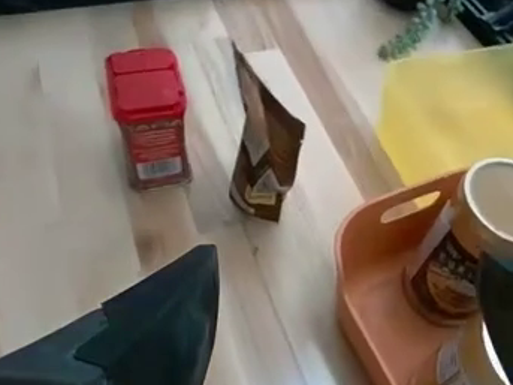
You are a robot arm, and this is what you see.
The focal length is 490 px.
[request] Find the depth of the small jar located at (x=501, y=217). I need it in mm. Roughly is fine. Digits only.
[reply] 254
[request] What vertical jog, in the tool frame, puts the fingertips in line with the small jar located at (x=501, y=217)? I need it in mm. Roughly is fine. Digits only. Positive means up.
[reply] -51
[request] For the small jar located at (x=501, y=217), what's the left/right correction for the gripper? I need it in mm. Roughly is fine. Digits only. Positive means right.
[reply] 92
